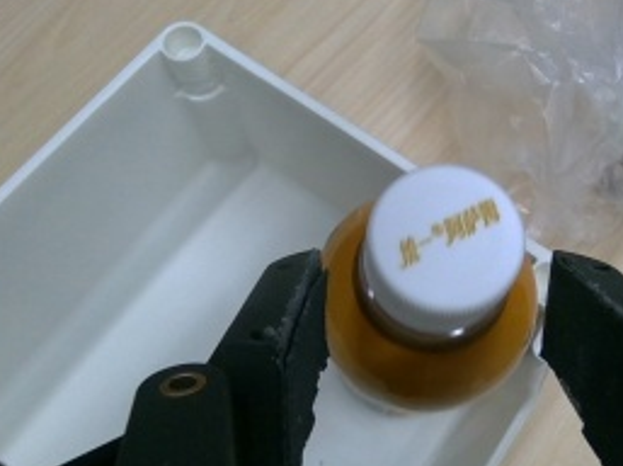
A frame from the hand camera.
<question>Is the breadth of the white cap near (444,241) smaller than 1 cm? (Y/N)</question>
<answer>N.</answer>
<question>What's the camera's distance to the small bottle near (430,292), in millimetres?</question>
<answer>94 mm.</answer>
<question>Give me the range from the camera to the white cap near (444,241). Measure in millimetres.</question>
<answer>96 mm.</answer>
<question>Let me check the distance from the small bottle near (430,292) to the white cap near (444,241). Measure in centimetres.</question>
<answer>1.0 cm.</answer>
